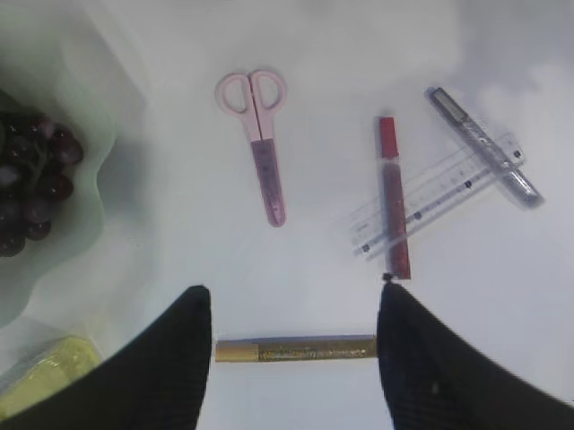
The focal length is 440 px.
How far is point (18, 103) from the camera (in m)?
0.290
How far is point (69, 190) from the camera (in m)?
0.298
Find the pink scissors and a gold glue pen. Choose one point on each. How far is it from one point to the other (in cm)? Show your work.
Pink scissors: pixel (256, 116), depth ≈ 34.8 cm
Gold glue pen: pixel (270, 349), depth ≈ 33.5 cm
Offset across the image ≈ 18.0 cm
Depth offset = 34.8 − 33.5 = 1.3 cm
Straight-line distance = √(offset across the image² + depth offset²) = √(18.0² + 1.3²) = 18.0 cm
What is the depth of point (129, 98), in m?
0.335
